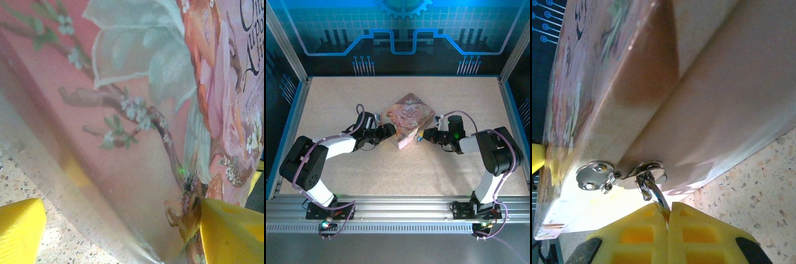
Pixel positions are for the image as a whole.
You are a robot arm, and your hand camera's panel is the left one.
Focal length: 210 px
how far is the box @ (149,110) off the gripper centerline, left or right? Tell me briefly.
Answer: From here, 9 mm to the right.
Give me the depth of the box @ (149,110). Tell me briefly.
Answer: Depth: 62 mm.
